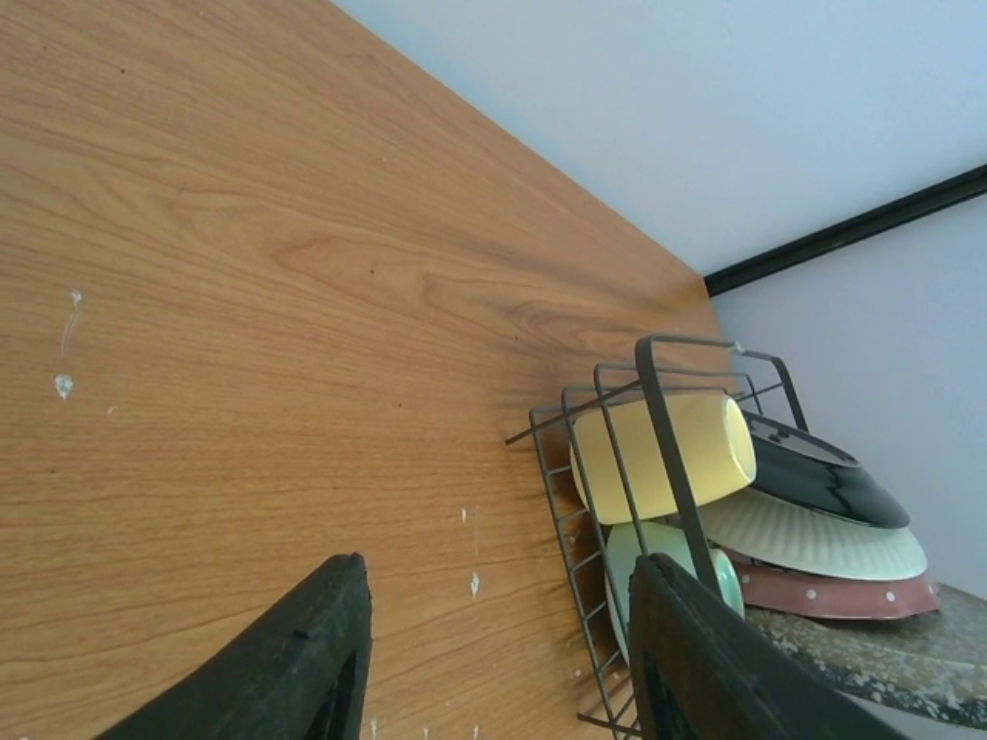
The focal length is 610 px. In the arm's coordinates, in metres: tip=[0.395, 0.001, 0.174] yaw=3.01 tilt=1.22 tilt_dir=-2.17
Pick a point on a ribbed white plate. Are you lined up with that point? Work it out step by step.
Ribbed white plate: pixel (751, 523)
Spot straight below the gripper: (82, 664)
Offset right in the picture: about 0.396 m
Offset up in the picture: about 0.126 m
Picture right, in the arm's axes = (cos(yaw), sin(yaw)) = (cos(3.01), sin(3.01)) = (-0.991, 0.131)
Picture up, in the arm's axes = (-sin(yaw), cos(yaw)) = (-0.131, -0.991)
Move = offset right * picture right + offset up * picture up = 0.396 * (-0.991, 0.131) + 0.126 * (-0.131, -0.991) = (-0.409, -0.073) m
Target = tip + move = (0.395, 0.001) + (-0.409, -0.073) = (-0.014, -0.072) m
Length of the move = sqrt((-0.409)^2 + (-0.073)^2) = 0.415 m
Lined up (within 0.02 m)? 0.415 >= 0.02, so no
